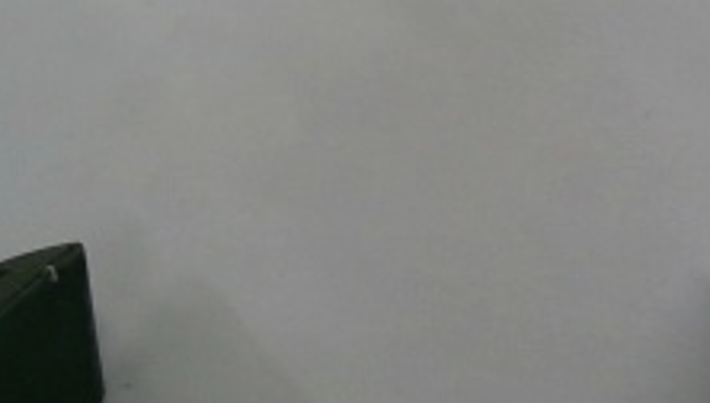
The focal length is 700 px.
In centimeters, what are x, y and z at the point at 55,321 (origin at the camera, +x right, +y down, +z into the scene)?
(-3.3, 1.3, 7.7)

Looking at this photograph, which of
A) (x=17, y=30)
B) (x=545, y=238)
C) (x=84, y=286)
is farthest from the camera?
(x=17, y=30)

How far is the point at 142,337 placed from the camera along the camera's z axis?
3.92 inches

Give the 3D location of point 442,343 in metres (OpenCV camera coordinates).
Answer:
(0.013, 0.020, 0.097)

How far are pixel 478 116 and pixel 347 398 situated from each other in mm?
50

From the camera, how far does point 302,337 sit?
3.88 inches

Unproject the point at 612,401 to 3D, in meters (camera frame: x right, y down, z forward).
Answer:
(0.035, 0.027, 0.093)

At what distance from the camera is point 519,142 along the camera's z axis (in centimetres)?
11.2

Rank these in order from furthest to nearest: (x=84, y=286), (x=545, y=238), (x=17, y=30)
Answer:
(x=17, y=30)
(x=545, y=238)
(x=84, y=286)

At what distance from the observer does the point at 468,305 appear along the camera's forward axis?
0.100 m

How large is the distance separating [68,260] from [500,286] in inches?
2.29

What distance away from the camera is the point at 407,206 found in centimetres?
10.8

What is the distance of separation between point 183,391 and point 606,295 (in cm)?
6.2

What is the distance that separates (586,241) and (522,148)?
18 mm

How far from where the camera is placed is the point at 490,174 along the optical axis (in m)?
0.110

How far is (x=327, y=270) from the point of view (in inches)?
4.06

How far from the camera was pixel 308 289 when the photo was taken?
10.2 cm

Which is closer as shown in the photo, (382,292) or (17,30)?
(382,292)

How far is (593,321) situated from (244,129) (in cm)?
6.2

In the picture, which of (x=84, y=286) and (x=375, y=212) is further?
(x=375, y=212)

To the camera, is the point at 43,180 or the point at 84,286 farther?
the point at 43,180

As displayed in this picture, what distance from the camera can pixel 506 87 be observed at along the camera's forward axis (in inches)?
4.62

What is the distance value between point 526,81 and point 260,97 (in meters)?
0.045
